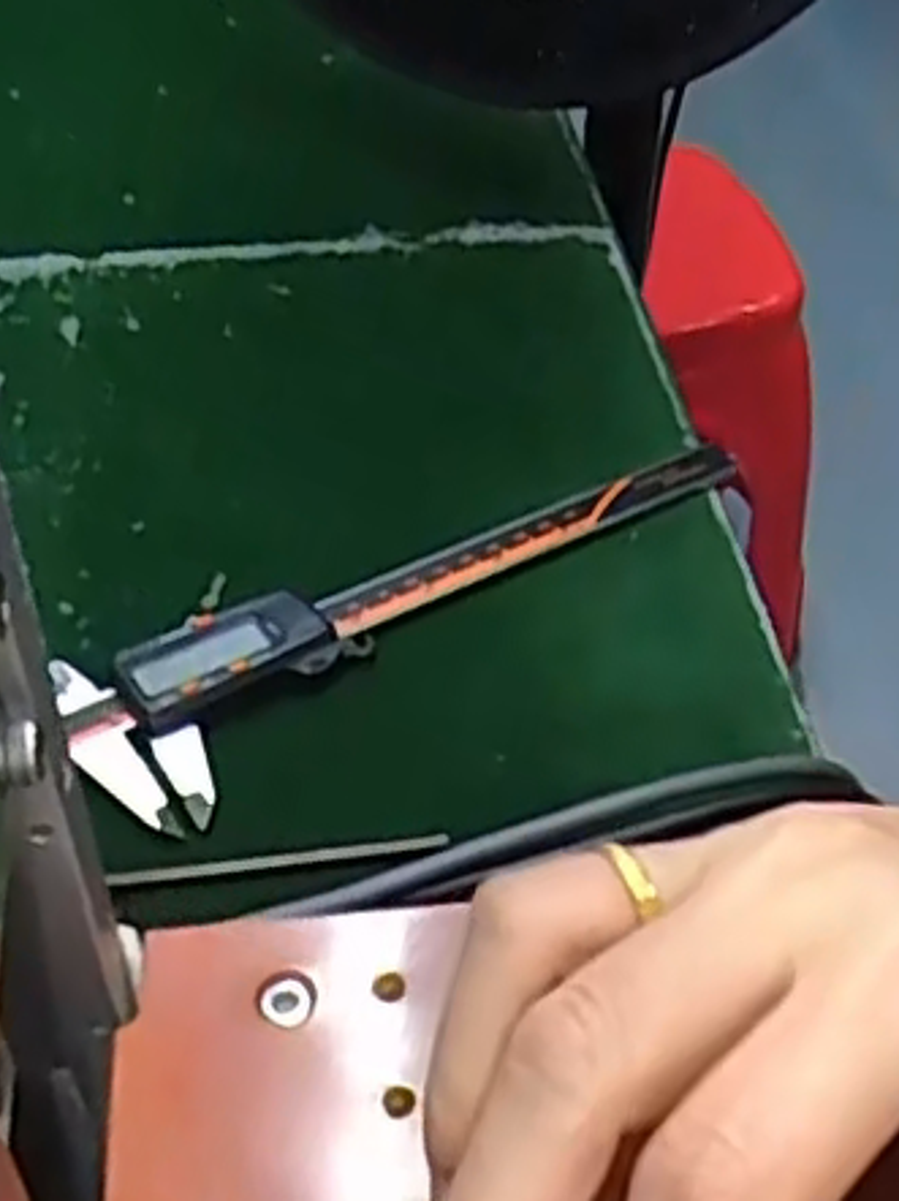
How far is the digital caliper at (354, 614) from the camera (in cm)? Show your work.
Opposite edges: (56, 700), (733, 471)
Physical size ≈ 21.7 cm
Apparent size = √((733 - 56)² + (700 - 471)²) = 715 px
Focal length ≈ 1530 px
Distance from the camera = focal length × physical size / apparent size = 1530 × 21.7 / 715 = 46.4 cm
